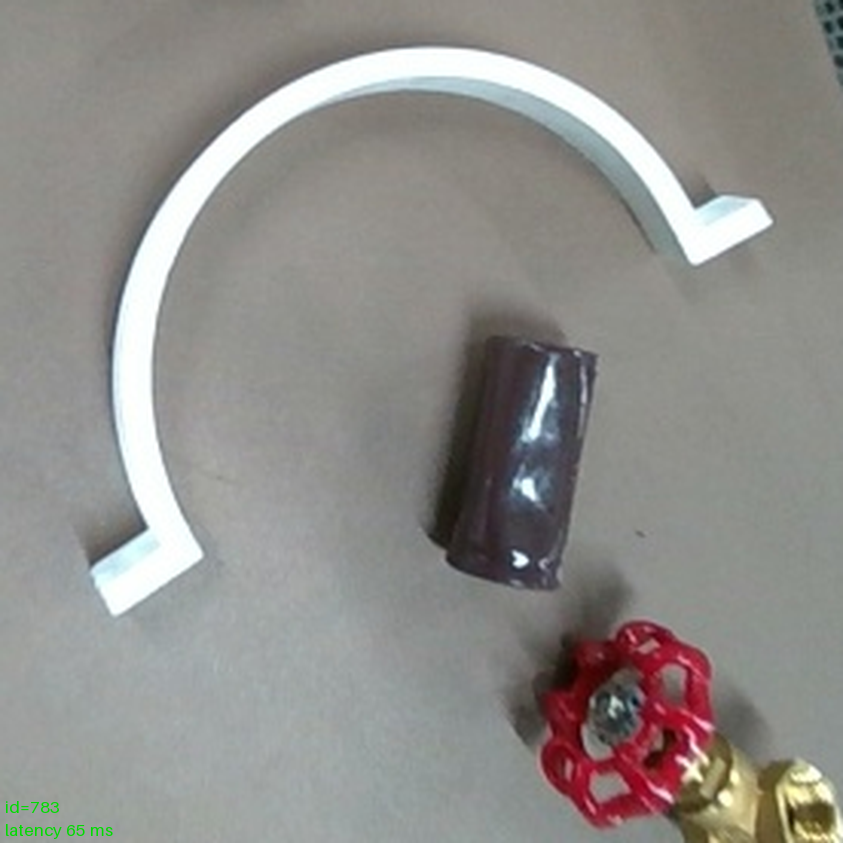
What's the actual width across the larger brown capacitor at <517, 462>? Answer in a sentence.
A grasp on the larger brown capacitor at <517, 462> requires a jaw opening of about 1.1 inches.

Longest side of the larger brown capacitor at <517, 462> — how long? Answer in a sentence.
Lengthwise, the larger brown capacitor at <517, 462> comes in at around 2.4 inches.

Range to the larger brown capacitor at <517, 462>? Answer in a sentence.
From where the picture was taken, the larger brown capacitor at <517, 462> is about 11.8 inches away.

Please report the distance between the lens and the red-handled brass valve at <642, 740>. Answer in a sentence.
The distance from the camera to the red-handled brass valve at <642, 740> is 11.1 inches.

